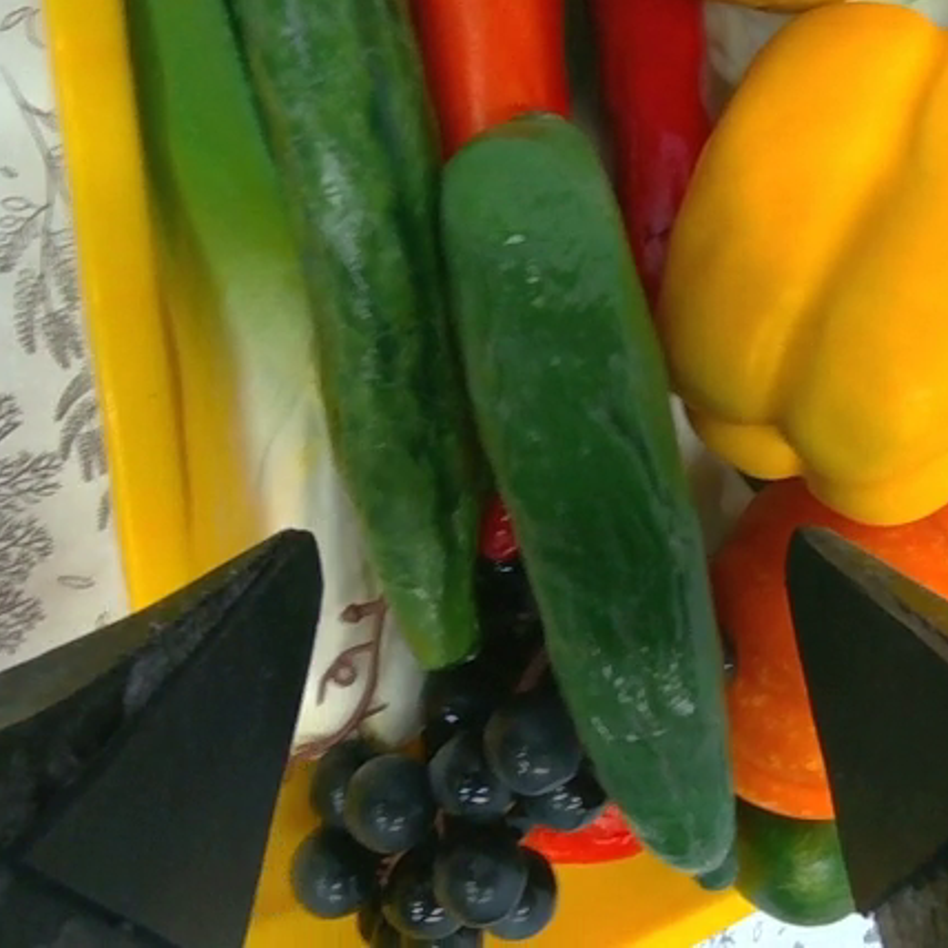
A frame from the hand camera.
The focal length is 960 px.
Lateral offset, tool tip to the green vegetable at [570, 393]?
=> right: 3 millimetres
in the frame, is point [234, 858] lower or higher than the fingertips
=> lower
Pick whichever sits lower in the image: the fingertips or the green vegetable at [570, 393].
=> the fingertips
